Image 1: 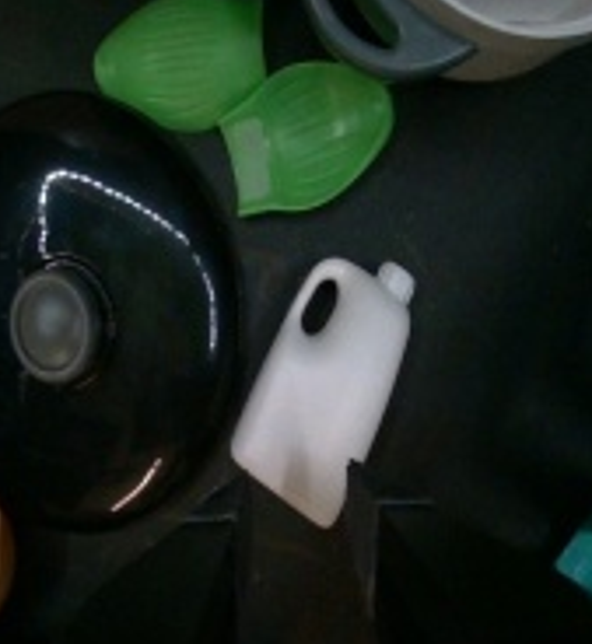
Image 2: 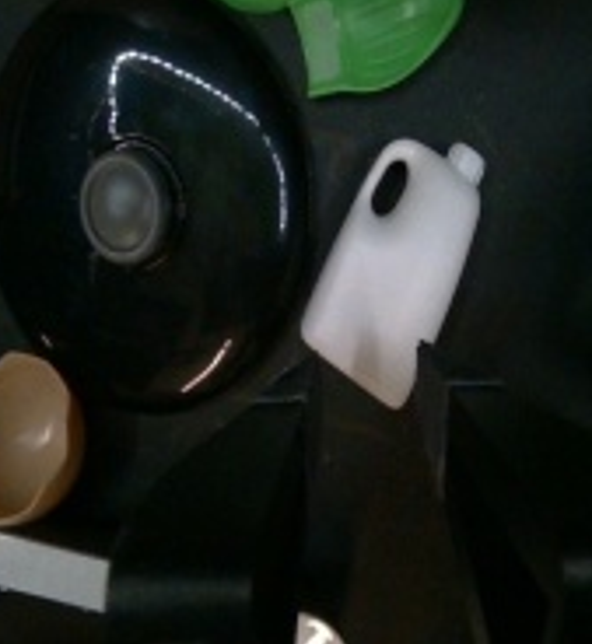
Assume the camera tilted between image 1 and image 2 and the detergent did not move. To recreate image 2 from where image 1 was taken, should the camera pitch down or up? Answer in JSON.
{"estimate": "down"}

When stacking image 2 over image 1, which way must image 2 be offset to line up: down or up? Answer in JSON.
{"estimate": "down"}

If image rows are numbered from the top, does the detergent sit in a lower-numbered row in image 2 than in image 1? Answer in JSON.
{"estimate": "yes"}

